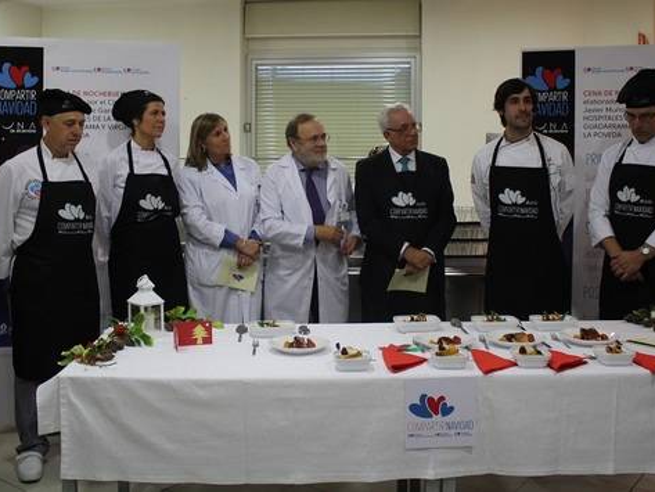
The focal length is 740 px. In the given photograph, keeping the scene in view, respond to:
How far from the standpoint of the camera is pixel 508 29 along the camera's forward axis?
6557mm

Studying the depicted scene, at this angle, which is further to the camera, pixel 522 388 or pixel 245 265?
pixel 245 265

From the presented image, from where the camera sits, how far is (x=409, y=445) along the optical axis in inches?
80.0

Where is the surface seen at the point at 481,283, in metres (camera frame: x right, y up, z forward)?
(0.82, -0.20, 3.99)

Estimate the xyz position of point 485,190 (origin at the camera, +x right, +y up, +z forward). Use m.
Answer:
(0.73, 0.26, 3.46)

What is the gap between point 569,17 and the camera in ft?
21.4

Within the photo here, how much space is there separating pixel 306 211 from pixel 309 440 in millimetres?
1541

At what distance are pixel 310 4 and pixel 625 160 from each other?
4.23m

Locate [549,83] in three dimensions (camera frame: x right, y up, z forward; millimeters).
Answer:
(1168, 855, 3957)

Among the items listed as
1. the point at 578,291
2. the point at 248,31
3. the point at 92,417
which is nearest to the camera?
the point at 92,417

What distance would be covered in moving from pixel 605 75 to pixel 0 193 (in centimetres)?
304

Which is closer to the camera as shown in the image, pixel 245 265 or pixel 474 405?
pixel 474 405

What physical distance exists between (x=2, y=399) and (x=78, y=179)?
1280mm

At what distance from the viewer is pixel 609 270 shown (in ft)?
10.9

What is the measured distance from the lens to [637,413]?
2.10 m

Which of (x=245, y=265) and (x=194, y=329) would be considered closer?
(x=194, y=329)

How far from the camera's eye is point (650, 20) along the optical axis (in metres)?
5.83

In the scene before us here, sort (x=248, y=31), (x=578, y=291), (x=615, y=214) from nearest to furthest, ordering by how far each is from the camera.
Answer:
(x=615, y=214) → (x=578, y=291) → (x=248, y=31)

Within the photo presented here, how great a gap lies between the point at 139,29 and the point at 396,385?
19.0 ft

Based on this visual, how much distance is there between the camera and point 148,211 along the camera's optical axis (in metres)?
3.20

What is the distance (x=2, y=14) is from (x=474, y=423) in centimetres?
611

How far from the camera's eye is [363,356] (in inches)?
83.1

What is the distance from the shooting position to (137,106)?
3.25 metres
